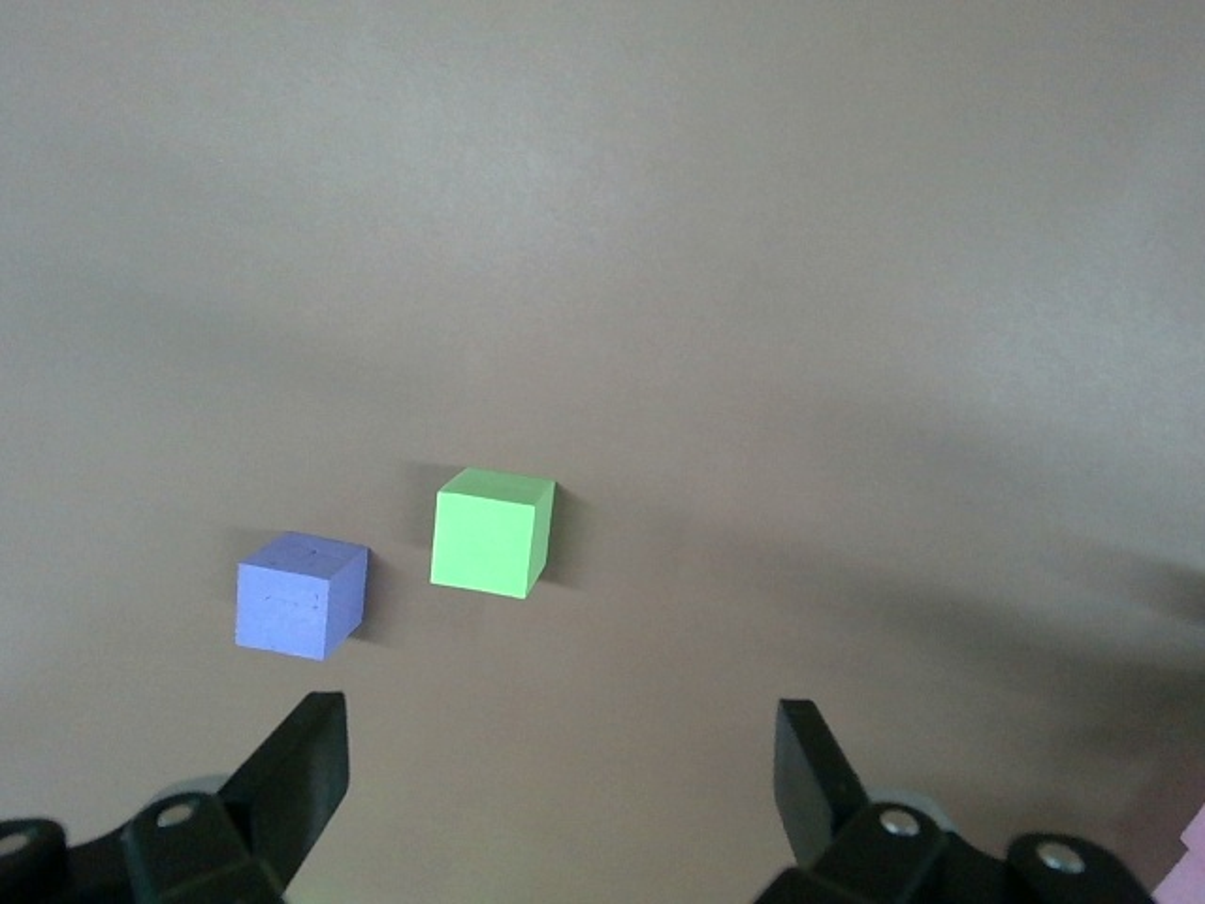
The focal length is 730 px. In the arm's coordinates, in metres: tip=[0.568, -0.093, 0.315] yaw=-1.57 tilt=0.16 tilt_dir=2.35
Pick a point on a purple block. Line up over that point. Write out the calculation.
Purple block: pixel (298, 597)
Going straight down, the gripper lands at: (648, 457)
Gap right in the picture: about -0.222 m
Gap up in the picture: about -0.082 m
Picture right, in the arm's axes = (cos(yaw), sin(yaw)) = (cos(-1.57), sin(-1.57)) = (0.001, -1.000)
Picture up, in the arm's axes = (-sin(yaw), cos(yaw)) = (1.000, 0.001)
Move = gap right * picture right + gap up * picture up = -0.222 * (0.001, -1.000) + (-0.082) * (1.000, 0.001) = (-0.082, 0.222) m
Target = tip + move = (0.568, -0.093) + (-0.082, 0.222) = (0.486, 0.129) m
Length of the move = sqrt((-0.082)^2 + 0.222^2) = 0.237 m
Lined up already (within 0.02 m)? 0.237 >= 0.02, so no
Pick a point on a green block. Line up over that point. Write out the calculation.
Green block: pixel (492, 535)
Going straight down, the gripper lands at: (648, 457)
Gap right in the picture: about -0.091 m
Gap up in the picture: about -0.037 m
Picture right, in the arm's axes = (cos(yaw), sin(yaw)) = (cos(-1.57), sin(-1.57)) = (0.001, -1.000)
Picture up, in the arm's axes = (-sin(yaw), cos(yaw)) = (1.000, 0.001)
Move = gap right * picture right + gap up * picture up = -0.091 * (0.001, -1.000) + (-0.037) * (1.000, 0.001) = (-0.037, 0.091) m
Target = tip + move = (0.568, -0.093) + (-0.037, 0.091) = (0.531, -0.002) m
Length of the move = sqrt((-0.037)^2 + 0.091^2) = 0.098 m
Lined up already (within 0.02 m)? 0.098 >= 0.02, so no
